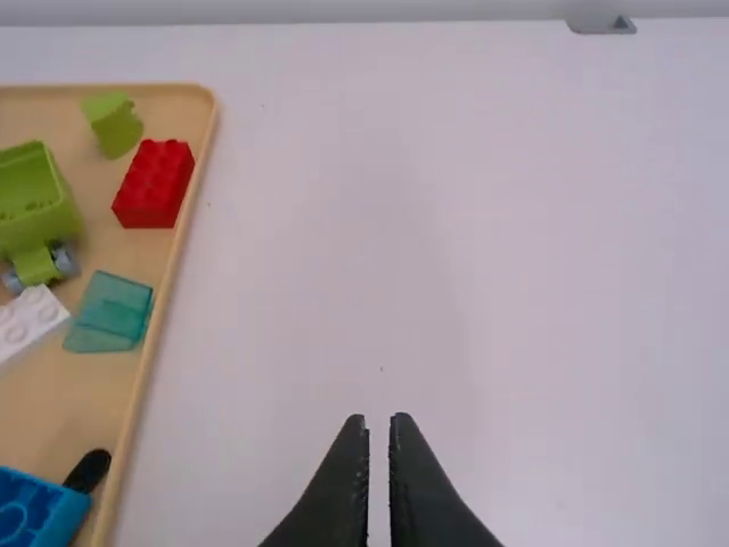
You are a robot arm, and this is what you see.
(1) What's the 3D distance the spot at pixel <415, 103> to the spot at pixel <34, 452>? Use cm. Tell me briefly.
Solution: Best guess: 33.5 centimetres.
(2) Tell me the distance from the viewpoint to the spot at pixel <254, 41>. Use cm. Tell me briefly.
Solution: Somewhere near 42.4 centimetres.
(3) What distance separates the spot at pixel <127, 365> from the camera? Use cm. Tell me briefly.
Solution: It's about 22.1 centimetres away.
